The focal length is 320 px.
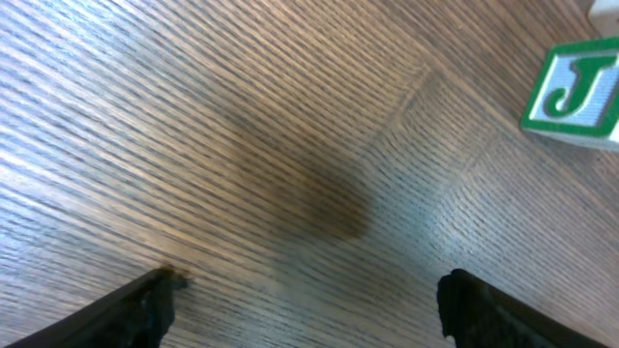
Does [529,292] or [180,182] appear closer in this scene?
[180,182]

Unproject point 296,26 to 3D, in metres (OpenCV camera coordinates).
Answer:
(-0.004, -0.042, 0.089)

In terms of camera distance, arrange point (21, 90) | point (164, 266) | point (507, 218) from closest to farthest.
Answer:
point (21, 90), point (164, 266), point (507, 218)

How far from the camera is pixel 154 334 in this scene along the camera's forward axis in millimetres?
87

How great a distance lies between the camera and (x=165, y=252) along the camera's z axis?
0.316 feet

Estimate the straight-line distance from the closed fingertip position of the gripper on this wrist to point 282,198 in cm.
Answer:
2.8

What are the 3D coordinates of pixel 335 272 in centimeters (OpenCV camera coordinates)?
(0.9, 3.5, 11.3)

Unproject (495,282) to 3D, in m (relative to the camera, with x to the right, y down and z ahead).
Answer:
(0.081, 0.047, 0.135)

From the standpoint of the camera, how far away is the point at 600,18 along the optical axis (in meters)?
0.11

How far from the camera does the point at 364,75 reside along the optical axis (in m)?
0.10

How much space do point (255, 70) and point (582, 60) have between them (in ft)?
0.34

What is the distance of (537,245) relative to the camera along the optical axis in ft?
0.45

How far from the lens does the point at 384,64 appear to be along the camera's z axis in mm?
98

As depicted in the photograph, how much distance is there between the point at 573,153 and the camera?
0.416 feet

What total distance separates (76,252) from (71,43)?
5.7 centimetres

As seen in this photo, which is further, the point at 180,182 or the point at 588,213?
the point at 588,213

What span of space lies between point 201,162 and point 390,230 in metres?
0.07

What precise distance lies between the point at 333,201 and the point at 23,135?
0.09m

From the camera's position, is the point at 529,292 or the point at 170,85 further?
the point at 529,292

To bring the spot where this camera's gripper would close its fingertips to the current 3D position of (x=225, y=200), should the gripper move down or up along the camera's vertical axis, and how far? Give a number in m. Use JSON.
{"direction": "up", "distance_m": 0.026}

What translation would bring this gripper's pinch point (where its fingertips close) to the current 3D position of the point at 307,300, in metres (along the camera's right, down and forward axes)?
(0.000, 0.012, 0.018)

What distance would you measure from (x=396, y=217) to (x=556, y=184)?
7.4 cm

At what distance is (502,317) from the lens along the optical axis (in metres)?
0.07

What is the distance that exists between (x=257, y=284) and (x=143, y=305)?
3.6 centimetres

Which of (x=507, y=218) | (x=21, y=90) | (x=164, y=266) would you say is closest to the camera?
(x=21, y=90)

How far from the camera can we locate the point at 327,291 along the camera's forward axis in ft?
0.38

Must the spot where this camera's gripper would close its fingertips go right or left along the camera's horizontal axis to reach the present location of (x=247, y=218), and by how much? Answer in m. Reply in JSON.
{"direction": "left", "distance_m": 0.019}
